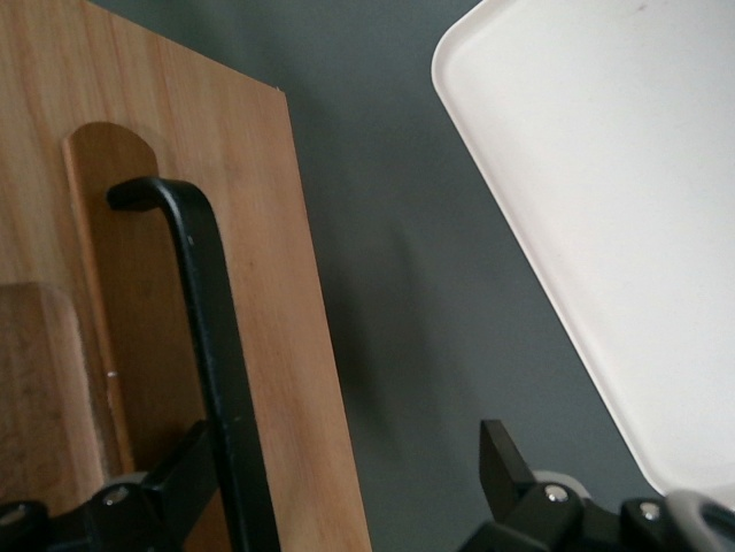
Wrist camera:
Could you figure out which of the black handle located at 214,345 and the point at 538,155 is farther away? the point at 538,155
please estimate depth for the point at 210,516 14.0 cm
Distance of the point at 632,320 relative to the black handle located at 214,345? 29.3 cm
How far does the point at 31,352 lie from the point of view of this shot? 12.7 cm
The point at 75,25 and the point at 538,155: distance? 28.4 cm
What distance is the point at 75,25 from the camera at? 14.8 cm
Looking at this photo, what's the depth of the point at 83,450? 12.9 cm
